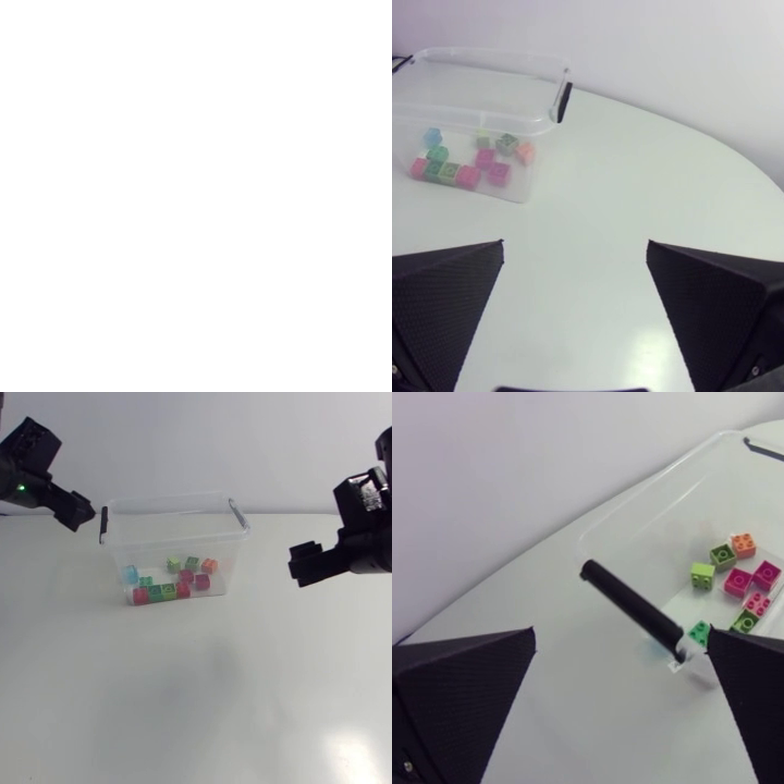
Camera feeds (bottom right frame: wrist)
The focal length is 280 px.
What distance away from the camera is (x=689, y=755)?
26.1 cm

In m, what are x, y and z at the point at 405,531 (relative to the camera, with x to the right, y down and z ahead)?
(-0.351, -0.096, 0.433)

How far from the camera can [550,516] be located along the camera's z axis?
0.563m

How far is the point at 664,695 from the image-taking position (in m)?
0.316

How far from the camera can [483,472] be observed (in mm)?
443

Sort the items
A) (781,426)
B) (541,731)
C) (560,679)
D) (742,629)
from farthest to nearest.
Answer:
(781,426), (560,679), (541,731), (742,629)

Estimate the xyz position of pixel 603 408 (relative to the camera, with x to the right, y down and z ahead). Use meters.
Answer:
(0.021, -0.344, 0.451)

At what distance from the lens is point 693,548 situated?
37.0 centimetres

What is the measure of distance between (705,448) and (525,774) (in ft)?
1.615

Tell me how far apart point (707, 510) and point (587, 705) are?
312 mm

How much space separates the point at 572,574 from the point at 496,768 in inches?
13.79

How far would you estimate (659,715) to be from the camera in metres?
0.304

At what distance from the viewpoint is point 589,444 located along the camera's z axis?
49.4cm

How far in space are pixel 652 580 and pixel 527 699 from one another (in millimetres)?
249

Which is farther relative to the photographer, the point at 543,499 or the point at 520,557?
the point at 520,557

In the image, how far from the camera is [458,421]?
1.182 feet

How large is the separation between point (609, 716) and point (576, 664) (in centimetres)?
9.2

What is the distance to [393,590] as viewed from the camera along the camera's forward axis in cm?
49.0

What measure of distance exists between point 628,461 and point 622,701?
479mm

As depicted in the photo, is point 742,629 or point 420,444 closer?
point 742,629

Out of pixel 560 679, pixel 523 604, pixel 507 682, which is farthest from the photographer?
pixel 523 604

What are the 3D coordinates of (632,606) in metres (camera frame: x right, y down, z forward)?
(0.031, 0.014, 0.193)

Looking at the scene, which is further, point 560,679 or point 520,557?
point 520,557
